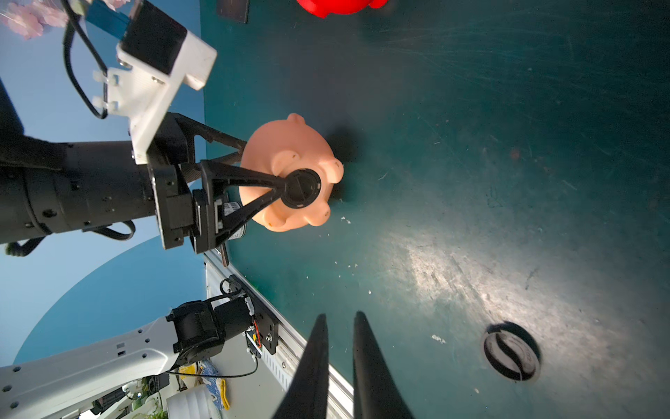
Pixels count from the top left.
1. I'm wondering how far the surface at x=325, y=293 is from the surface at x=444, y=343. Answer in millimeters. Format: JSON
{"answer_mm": 156}
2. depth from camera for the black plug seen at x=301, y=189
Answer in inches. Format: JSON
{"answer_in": 9.0}
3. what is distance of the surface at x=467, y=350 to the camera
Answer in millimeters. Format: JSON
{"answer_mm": 200}
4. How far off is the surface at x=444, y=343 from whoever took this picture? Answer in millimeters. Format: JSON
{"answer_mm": 214}
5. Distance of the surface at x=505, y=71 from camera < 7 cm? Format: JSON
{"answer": false}
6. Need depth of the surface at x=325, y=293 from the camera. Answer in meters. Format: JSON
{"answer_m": 0.323}
